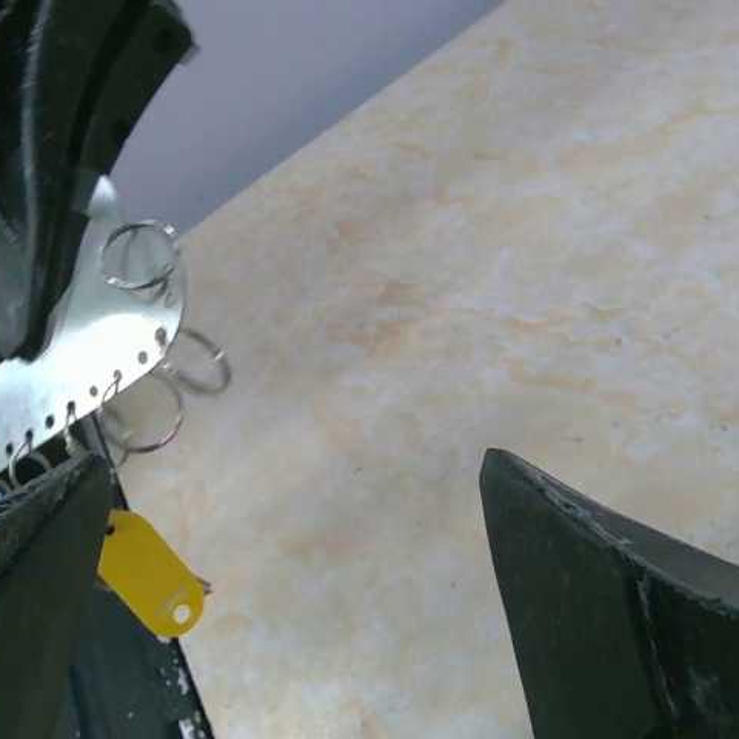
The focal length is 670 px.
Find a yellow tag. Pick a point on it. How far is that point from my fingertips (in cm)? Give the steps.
Where the fingertips would meet: pixel (296, 466), depth ≈ 14.9 cm
Yellow tag: pixel (143, 570), depth ≈ 22.0 cm
Forward = object depth - fingertip depth = 22.0 - 14.9 = 7.1 cm
Right of the fingertips ≈ -5.3 cm
Down from the fingertips ≈ 4.5 cm
Straight-line distance = sqrt(forward^2 + right^2 + down^2) = sqrt(7.1^2 + (-5.3)^2 + 4.5^2) = 9.9 cm
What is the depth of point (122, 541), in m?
0.216
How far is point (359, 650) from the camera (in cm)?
31.3
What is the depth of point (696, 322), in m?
0.354
